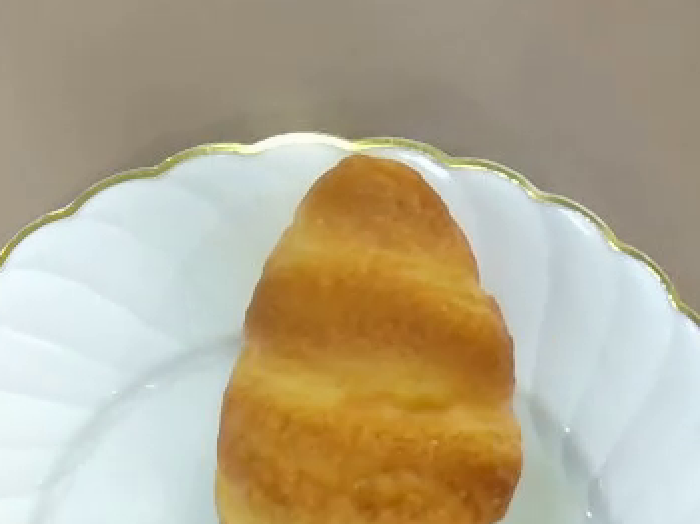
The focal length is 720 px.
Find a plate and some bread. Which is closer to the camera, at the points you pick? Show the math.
Plate: pixel (42, 507), depth: about 15.4 cm
Bread: pixel (371, 433), depth: about 10.4 cm
Compare the depths: 10.4 < 15.4
Closer to the camera: bread
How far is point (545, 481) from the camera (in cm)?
15.3
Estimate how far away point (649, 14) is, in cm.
14.4
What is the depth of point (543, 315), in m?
0.144
